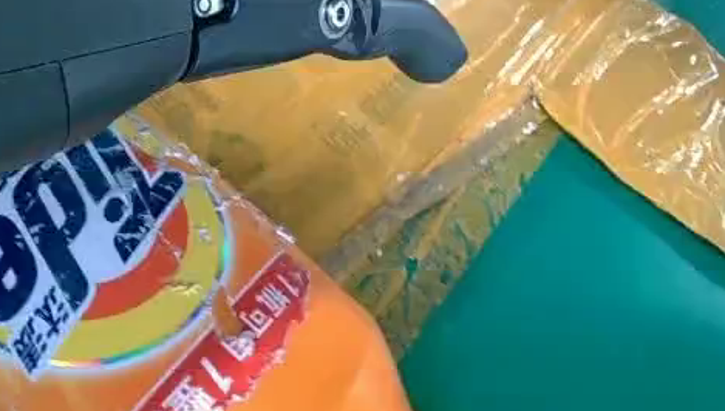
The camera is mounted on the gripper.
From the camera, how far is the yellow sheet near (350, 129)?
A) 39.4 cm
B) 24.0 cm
B
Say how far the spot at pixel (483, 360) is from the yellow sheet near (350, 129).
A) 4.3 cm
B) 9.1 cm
B
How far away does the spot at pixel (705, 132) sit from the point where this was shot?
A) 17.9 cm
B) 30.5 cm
B
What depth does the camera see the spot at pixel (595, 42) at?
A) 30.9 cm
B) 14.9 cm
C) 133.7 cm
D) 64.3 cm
A
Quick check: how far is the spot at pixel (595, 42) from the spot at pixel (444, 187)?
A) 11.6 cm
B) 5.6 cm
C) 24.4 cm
A
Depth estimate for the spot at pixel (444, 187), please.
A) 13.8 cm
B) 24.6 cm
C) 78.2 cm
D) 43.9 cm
B
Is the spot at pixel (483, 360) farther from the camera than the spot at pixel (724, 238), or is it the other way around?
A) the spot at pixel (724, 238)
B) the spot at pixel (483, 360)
A
